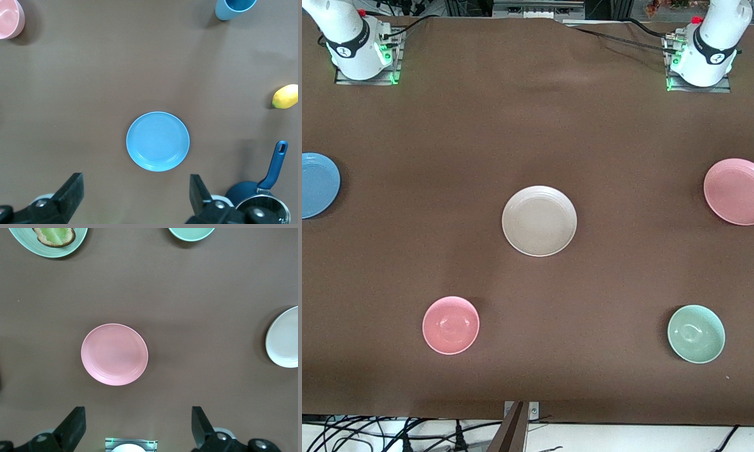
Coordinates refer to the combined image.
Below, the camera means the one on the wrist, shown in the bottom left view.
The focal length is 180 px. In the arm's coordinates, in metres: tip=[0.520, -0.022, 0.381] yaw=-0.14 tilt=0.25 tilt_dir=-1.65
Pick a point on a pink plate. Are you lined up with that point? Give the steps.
Pink plate: pixel (114, 354)
Going straight down, the gripper lands at: (144, 319)
Error right in the image: about -0.096 m
Error up in the image: about -0.106 m
Image right, in the arm's axes = (cos(yaw), sin(yaw)) = (cos(-0.14), sin(-0.14)) = (0.990, -0.140)
Image up, in the arm's axes = (-sin(yaw), cos(yaw)) = (0.140, 0.990)
Move = error right * image right + error up * image up = -0.096 * (0.990, -0.140) + (-0.106) * (0.140, 0.990) = (-0.110, -0.091) m
Goal = tip + move = (0.520, -0.022) + (-0.110, -0.091) = (0.410, -0.113) m
Length of the move = sqrt((-0.110)^2 + (-0.091)^2) = 0.143 m
Lined up (within 0.02 m)? 0.143 >= 0.02, so no
